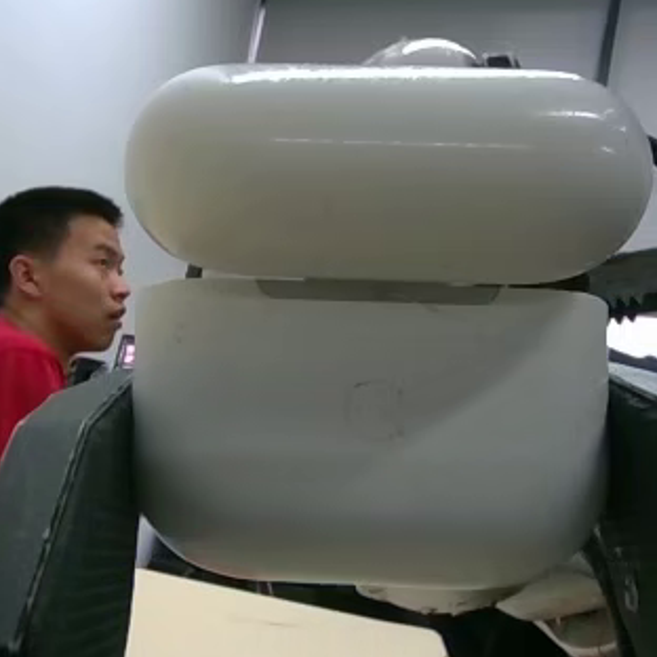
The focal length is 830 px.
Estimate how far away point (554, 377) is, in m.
0.085
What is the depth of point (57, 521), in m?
0.068
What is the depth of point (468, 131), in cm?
7.8
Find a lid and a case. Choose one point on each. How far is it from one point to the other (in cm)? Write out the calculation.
Lid: pixel (388, 171), depth ≈ 7.8 cm
Case: pixel (371, 432), depth ≈ 8.6 cm
Difference in the image plane ≈ 2.6 cm
Depth difference = 8.6 − 7.8 = 0.8 cm
Total distance = √(difference in the image plane² + depth difference²) = √(2.6² + 0.8²) = 2.7 cm
